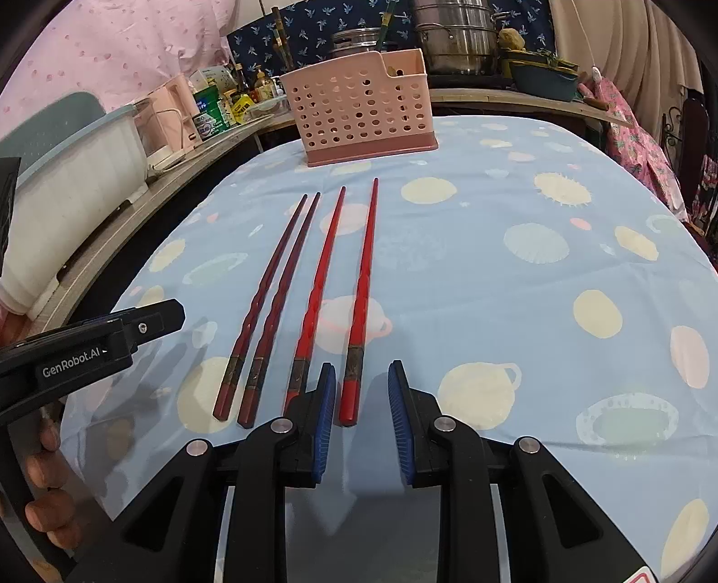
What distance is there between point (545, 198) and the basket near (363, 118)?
23.9 centimetres

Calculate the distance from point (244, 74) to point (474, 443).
137.9 centimetres

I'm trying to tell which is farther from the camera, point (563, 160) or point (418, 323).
point (563, 160)

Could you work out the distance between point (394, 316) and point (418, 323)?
1.5 centimetres

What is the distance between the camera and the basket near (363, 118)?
31.2 centimetres

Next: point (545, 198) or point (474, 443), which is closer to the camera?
point (474, 443)

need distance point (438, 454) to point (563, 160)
36.8 centimetres

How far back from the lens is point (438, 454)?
6.6 centimetres

